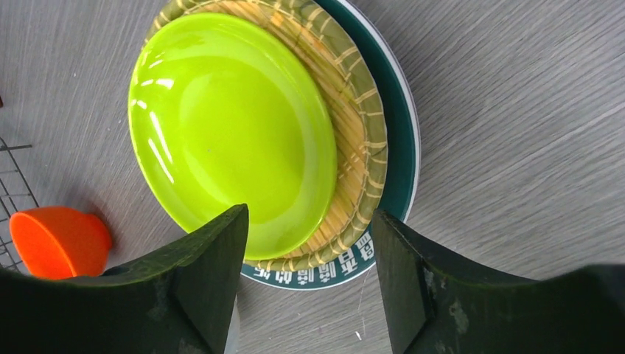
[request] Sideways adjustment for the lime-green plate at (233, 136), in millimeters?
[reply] left by 48
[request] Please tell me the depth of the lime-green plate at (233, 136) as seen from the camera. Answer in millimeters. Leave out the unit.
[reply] 200
